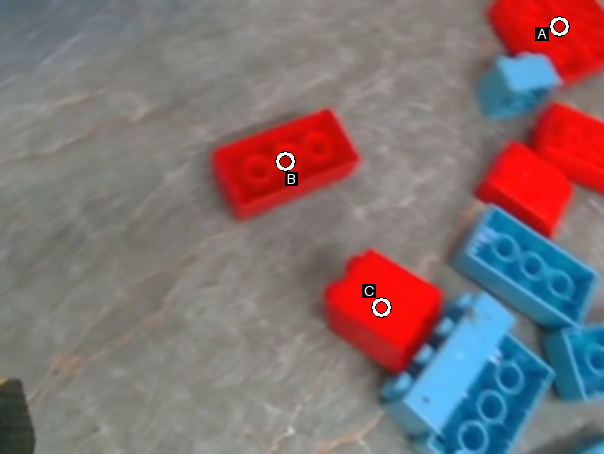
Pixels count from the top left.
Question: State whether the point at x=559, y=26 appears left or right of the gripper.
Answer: right

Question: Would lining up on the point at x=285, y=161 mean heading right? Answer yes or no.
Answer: No.

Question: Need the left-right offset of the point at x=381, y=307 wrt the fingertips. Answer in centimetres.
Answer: 1.8 to the right

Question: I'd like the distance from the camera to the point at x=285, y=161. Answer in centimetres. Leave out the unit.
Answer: 30.6

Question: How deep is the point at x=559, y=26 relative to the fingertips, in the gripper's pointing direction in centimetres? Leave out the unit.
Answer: 31.3

